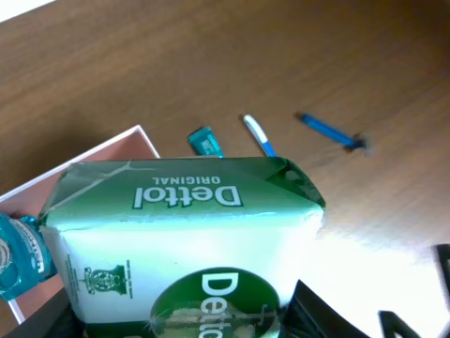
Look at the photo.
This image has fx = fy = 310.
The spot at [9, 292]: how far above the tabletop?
13.4 centimeters.
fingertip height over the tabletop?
31.4 centimeters.
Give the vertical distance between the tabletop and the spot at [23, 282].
12.9 centimeters.
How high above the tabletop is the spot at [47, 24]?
0.0 centimeters.
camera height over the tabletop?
41.3 centimeters.
